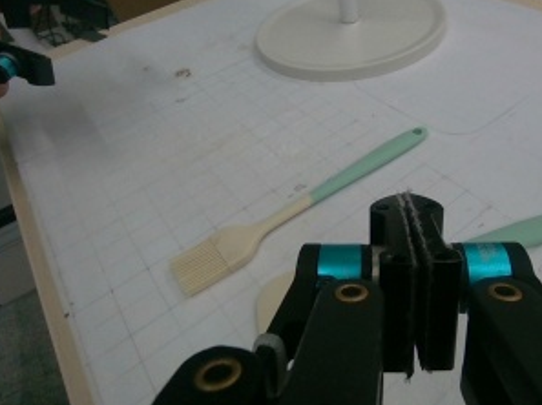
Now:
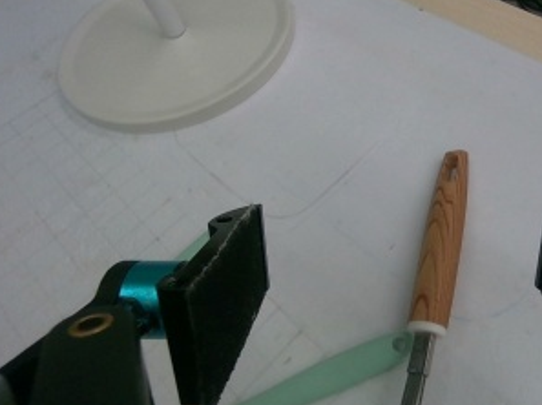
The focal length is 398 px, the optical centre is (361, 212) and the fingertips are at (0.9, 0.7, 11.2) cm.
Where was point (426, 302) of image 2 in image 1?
out of view
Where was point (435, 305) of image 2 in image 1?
out of view
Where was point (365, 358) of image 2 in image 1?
out of view
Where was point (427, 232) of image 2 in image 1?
out of view
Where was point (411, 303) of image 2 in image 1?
out of view
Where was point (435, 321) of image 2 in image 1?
out of view
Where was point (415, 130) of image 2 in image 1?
out of view
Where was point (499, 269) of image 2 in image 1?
out of view
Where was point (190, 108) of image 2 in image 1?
[370, 63]
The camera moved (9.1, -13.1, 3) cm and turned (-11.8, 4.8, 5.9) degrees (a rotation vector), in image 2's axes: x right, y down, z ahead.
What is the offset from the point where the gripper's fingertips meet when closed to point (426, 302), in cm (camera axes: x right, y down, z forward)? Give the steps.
Same point in image 1: out of view, so can't triangulate
Depth by eye: about 20.0 cm
Right of the camera = (x - centre x) * depth / focal length = (426 - 361) * 20.0 / 398 = 3.3 cm
Down from the camera = (y - centre y) * depth / focal length = (302 - 212) * 20.0 / 398 = 4.5 cm
From the fingertips = (right, down, depth) - fingertips = (3.3, 4.5, 20.0) - (0.9, 0.7, 11.2) = (2.4, 3.8, 8.8) cm
Between the fingers? no
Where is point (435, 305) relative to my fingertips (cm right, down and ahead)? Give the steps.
Same point in image 1: out of view, so can't triangulate
Depth by eye: about 19.9 cm
Right of the camera = (x - centre x) * depth / focal length = (435 - 361) * 19.9 / 398 = 3.7 cm
Down from the camera = (y - centre y) * depth / focal length = (305 - 212) * 19.9 / 398 = 4.6 cm
From the fingertips = (right, down, depth) - fingertips = (3.7, 4.6, 19.9) - (0.9, 0.7, 11.2) = (2.8, 3.9, 8.7) cm
Between the fingers? no
